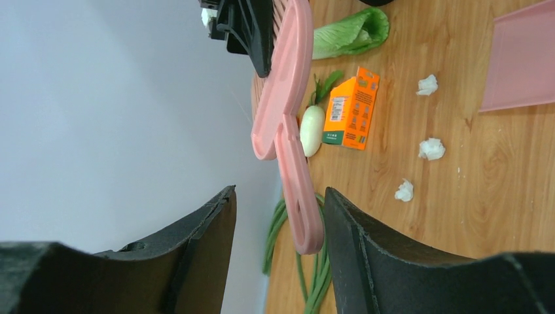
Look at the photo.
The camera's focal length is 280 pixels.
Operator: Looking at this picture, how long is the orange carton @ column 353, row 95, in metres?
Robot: around 0.161 m
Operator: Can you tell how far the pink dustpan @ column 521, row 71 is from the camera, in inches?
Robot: Looks like 15.5 in.
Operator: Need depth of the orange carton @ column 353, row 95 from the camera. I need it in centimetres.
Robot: The camera is 56.7 cm from the orange carton @ column 353, row 95.
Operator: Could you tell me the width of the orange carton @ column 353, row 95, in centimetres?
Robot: Around 9.4 cm, I'd say.
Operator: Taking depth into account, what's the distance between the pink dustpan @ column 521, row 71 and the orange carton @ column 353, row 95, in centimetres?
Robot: Looks like 26.0 cm.
